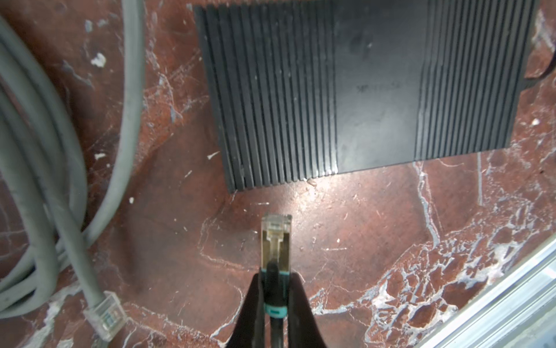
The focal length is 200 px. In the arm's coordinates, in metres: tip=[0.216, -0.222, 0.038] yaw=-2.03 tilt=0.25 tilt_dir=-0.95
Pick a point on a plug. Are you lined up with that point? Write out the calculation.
Plug: at (276, 233)
Going straight down, the gripper lands at: (275, 286)
Error right in the image ≈ -0.001 m
Error up in the image ≈ 0.029 m
Image right, in the arm's axes = (cos(yaw), sin(yaw)) = (cos(-2.03), sin(-2.03)) = (-0.443, -0.896)
Image up, in the arm's axes = (-sin(yaw), cos(yaw)) = (0.896, -0.443)
Move = error right × image right + error up × image up = -0.001 × (-0.443, -0.896) + 0.029 × (0.896, -0.443) = (0.026, -0.012) m
Goal = tip + move = (0.216, -0.222) + (0.026, -0.012) = (0.242, -0.234) m
Length of the move = √(0.026² + (-0.012)²) = 0.029 m
Lined up (within 0.02 m)? 0.029 ≥ 0.02, so no
